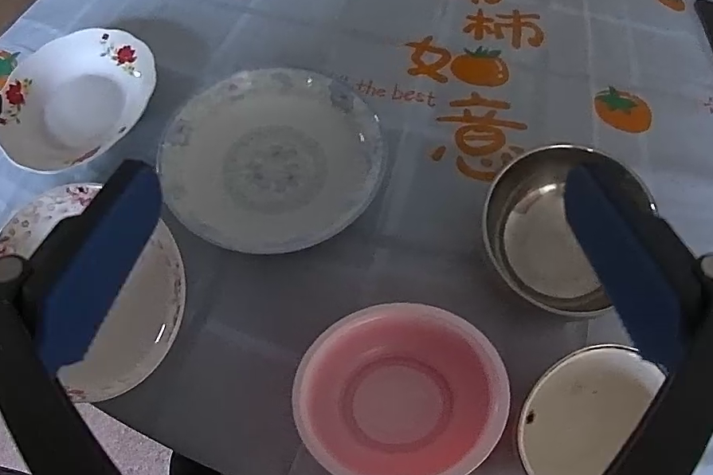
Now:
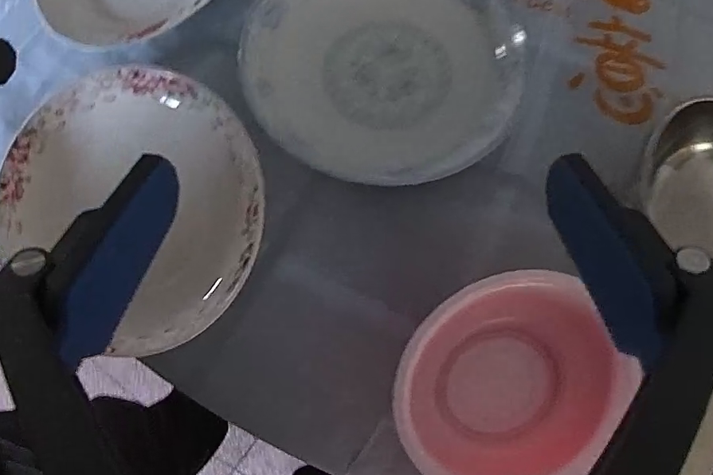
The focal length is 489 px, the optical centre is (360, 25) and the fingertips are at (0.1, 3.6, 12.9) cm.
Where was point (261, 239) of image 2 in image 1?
[185, 304]
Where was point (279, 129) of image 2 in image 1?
[192, 221]
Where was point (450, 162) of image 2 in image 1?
[326, 231]
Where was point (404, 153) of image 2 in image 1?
[291, 229]
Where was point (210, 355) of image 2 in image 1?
[159, 400]
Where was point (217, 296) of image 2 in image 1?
[157, 349]
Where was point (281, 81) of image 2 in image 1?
[191, 185]
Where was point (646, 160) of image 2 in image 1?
[482, 208]
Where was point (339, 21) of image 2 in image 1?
[233, 132]
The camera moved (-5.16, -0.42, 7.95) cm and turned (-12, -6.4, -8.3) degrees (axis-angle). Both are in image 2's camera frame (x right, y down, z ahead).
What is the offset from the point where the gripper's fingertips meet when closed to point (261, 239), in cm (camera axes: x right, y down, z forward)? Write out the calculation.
Same point in image 1: (185, 304)
Lens distortion: too large to triangulate
Depth ~ 24.9 cm
Right of the camera ~ -5.5 cm
Down from the camera ~ 11.9 cm
Offset = (right, down, depth) - fingertips = (-5.5, 11.9, 24.9) - (0.1, 3.6, 12.9) = (-5.6, 8.3, 12.0) cm
Between the fingers? no
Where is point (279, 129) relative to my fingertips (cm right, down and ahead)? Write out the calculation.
Same point in image 1: (192, 221)
Lens distortion: too large to triangulate
Depth ~ 26.0 cm
Right of the camera = (x - centre x) * depth / focal length = (279 - 360) * 26.0 / 489 = -4.3 cm
Down from the camera = (y - centre y) * depth / focal length = (129 - 25) * 26.0 / 489 = 5.5 cm
Offset = (right, down, depth) - fingertips = (-4.3, 5.5, 26.0) - (0.1, 3.6, 12.9) = (-4.4, 1.9, 13.1) cm
Between the fingers? no
